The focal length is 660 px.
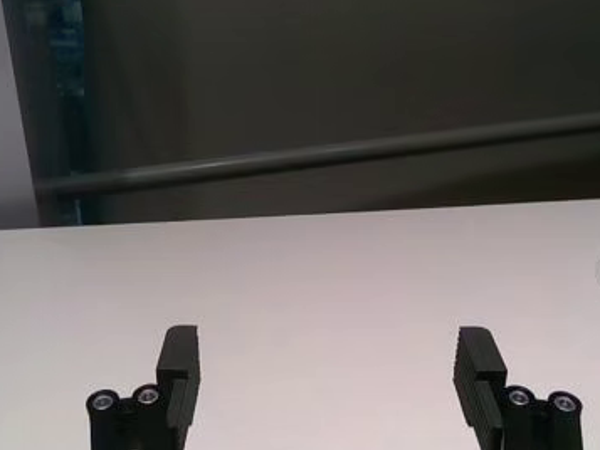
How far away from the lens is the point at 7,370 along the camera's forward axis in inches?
12.54

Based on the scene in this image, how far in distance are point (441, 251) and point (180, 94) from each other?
1.265 feet

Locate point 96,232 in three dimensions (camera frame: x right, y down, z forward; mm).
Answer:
(-141, 5, 456)

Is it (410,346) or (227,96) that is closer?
(410,346)

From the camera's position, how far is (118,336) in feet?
1.118

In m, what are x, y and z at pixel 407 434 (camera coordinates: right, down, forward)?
(0.043, 0.084, 0.274)

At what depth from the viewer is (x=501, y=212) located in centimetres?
46.8

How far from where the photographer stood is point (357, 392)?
0.979ft

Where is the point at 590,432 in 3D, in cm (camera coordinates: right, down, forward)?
(11.7, 8.3, 27.3)

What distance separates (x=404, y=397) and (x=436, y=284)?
101 mm

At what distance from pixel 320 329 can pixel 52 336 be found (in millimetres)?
137

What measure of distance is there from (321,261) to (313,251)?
0.054 feet

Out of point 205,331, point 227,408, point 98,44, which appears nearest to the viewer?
point 227,408

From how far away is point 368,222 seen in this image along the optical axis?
0.459 m

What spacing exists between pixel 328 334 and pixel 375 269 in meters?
0.073

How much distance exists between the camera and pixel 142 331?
0.345 m

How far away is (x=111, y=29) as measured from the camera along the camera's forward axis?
0.651m

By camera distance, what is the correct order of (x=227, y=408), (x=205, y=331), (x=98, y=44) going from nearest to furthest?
(x=227, y=408)
(x=205, y=331)
(x=98, y=44)

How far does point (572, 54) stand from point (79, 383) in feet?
2.443

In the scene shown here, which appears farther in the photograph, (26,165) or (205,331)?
(26,165)

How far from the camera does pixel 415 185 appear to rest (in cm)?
85.6

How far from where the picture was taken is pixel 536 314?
0.351 m

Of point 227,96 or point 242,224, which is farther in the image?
point 227,96
